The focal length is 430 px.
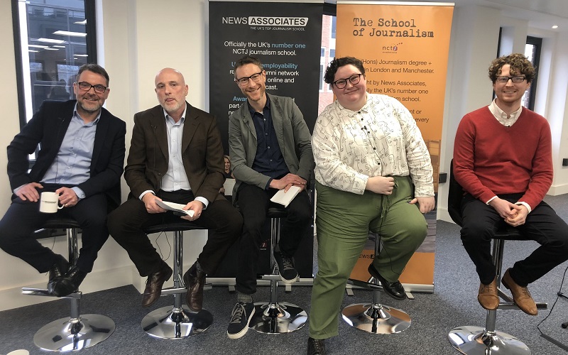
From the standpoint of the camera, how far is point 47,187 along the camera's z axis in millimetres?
2598

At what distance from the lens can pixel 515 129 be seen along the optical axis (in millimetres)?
2533

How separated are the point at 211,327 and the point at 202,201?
0.81 m

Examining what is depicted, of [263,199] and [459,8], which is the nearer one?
[263,199]

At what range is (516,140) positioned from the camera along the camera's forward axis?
2.52 m

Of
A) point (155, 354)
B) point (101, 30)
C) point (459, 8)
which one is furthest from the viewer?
point (459, 8)

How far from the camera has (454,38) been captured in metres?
5.08

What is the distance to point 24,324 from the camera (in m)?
2.65

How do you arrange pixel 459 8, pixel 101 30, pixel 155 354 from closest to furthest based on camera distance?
pixel 155 354, pixel 101 30, pixel 459 8

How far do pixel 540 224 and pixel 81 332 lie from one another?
8.78 feet

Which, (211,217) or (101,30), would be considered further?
(101,30)

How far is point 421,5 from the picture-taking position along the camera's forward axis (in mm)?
3045

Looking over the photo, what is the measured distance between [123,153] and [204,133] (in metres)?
0.55

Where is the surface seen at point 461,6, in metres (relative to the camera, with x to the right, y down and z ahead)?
(2.06, -1.98, 4.95)

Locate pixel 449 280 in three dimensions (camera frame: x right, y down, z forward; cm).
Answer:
(135, 84, 348)

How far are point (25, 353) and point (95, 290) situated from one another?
57.6 inches

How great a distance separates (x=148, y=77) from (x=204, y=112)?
1.75 ft

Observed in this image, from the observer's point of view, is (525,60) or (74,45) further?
(74,45)

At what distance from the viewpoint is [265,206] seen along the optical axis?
2582 mm

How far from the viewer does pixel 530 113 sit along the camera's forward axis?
101 inches

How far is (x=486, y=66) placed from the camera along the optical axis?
5039 mm

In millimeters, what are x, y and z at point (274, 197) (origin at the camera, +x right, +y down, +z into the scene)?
(-56, 115, 2514)

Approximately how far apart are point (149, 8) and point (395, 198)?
2076 millimetres
